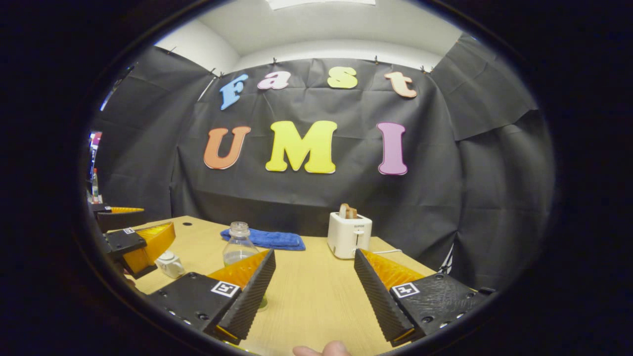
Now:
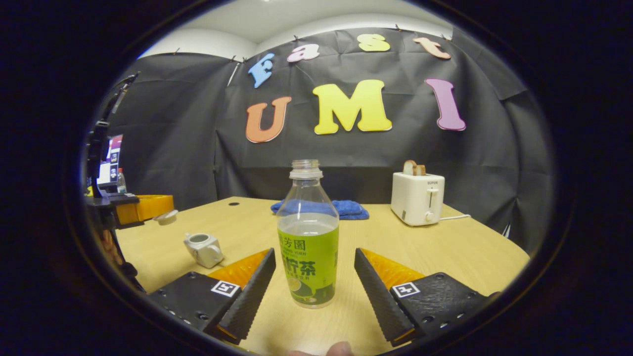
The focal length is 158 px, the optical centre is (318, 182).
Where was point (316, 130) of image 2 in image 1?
[267, 166]
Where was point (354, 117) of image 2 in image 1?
[303, 158]
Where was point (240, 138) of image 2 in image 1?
[198, 160]
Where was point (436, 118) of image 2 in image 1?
[378, 163]
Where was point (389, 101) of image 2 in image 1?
[338, 144]
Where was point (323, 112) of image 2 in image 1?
[275, 150]
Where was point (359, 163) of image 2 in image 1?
[300, 201]
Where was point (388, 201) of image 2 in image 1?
[325, 235]
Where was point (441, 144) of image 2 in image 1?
[381, 187]
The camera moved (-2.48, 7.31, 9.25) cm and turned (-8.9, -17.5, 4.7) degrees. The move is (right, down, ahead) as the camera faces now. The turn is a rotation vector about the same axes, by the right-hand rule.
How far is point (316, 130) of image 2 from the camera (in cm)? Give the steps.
Same point in image 1: (267, 166)
Lens distortion: too large to triangulate
Estimated depth ≈ 73.8 cm
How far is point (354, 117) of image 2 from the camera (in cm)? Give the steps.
Same point in image 1: (303, 158)
Lens distortion: too large to triangulate
Estimated depth ≈ 66.5 cm
